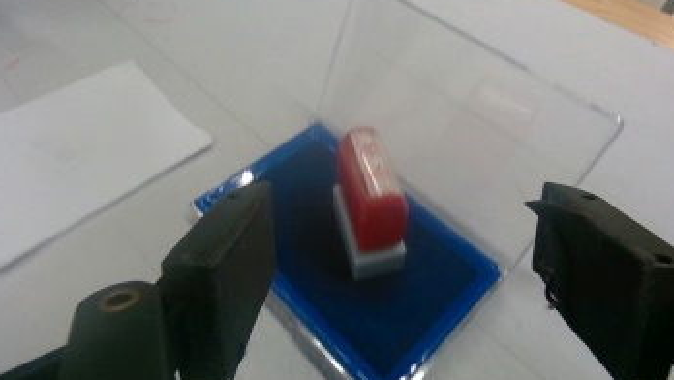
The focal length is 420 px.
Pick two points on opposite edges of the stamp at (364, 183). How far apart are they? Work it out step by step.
Physical size ≈ 6.6 cm
Edge pixels: (349, 129), (389, 271)
Size in pixels = √((389 − 349)² + (271 − 129)²) = 148 px
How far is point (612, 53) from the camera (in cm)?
33.3
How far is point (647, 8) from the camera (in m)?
0.412
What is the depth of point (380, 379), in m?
0.167
